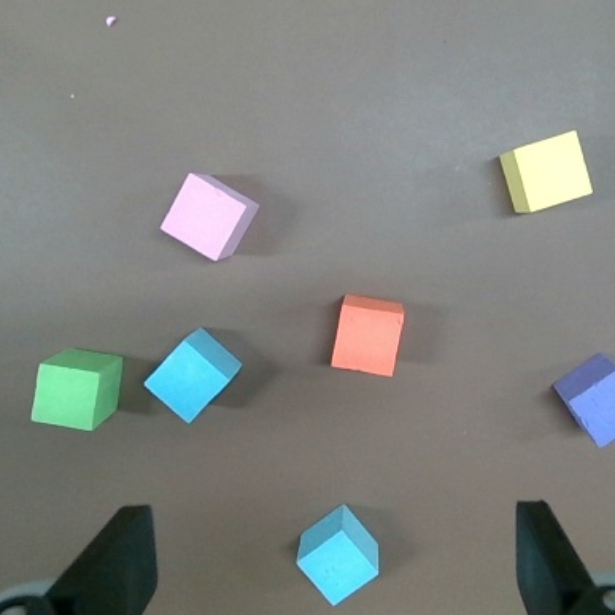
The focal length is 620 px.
Q1. What's the move from fingertips to the pink block near (208, 216), per gripper axis?
A1. left by 13.8 cm, up by 7.7 cm, forward by 41.0 cm

Q2. How far sideways must you move the gripper to be aligned with the orange block near (371, 323)?
A2. right by 0.9 cm

Q3. From the tips of the fingers, how far forward along the approach axis is the cyan block near (199, 371)?
A3. 41.6 cm

Q4. Along the gripper's pointing direction, how far is the fingertip plane from the orange block near (371, 323)?
A4. 41.2 cm

